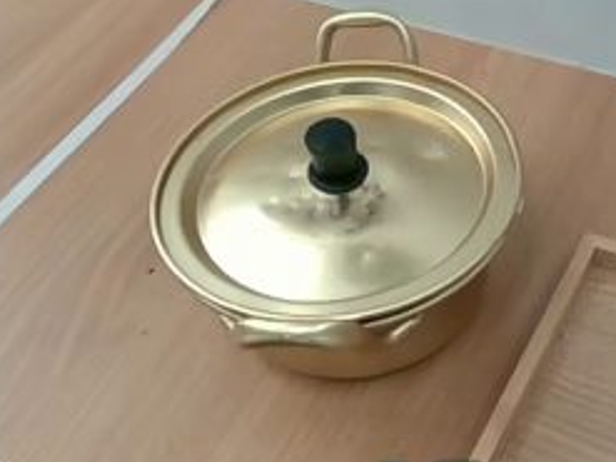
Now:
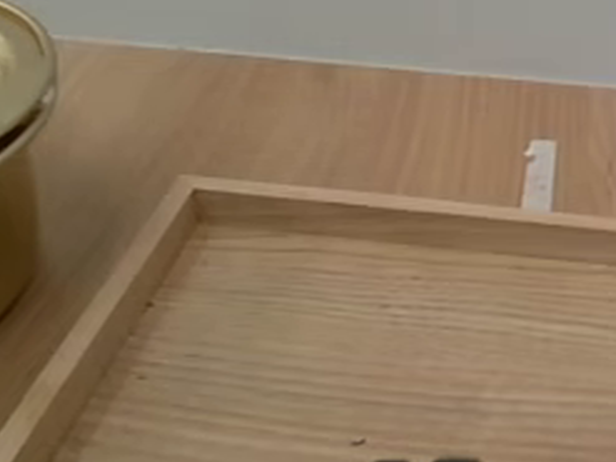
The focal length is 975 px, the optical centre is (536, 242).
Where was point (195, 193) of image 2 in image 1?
[596, 251]
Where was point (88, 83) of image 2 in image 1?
[512, 99]
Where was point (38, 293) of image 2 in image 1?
[486, 304]
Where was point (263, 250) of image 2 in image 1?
out of view
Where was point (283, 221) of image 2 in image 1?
out of view
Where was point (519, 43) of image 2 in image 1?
out of view
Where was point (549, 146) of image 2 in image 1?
out of view
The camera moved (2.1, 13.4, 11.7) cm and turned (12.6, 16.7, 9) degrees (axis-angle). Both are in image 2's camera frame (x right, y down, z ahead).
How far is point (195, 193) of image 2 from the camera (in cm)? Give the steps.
Match in image 1: (596, 251)
Lens distortion: small
Without the rotation = (596, 251) rotated by (-12.6, -16.7, -9) degrees = (324, 486)
Disparity in y = 486 - 193 = 293 px
Pixels from centre = 486 - 242 = 244 px
Depth = (focal length * move down - pixels from centre * move ahead) / disparity = (975 * 13.4 - 244 * 11.7) / 293 = (13065 - 2854.8) / 293 = 10210.2 / 293 = 34.8 cm
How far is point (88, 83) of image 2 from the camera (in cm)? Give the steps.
Match in image 1: (512, 99)
Lens distortion: small
Without the rotation = (512, 99) rotated by (-12.6, -16.7, -9) degrees = (212, 342)
Disparity in y = 342 - 83 = 259 px
Pixels from centre = 342 - 242 = 100 px
Depth = (focal length * move down - pixels from centre * move ahead) / disparity = (975 * 13.4 - 100 * 11.7) / 259 = (13065 - 1170) / 259 = 11895 / 259 = 45.9 cm
